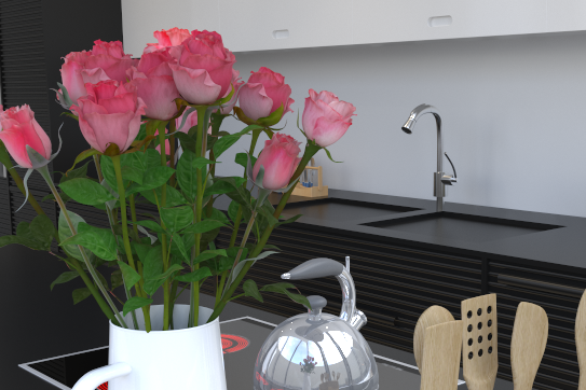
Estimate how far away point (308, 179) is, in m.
4.36
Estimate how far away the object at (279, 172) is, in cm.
461.2
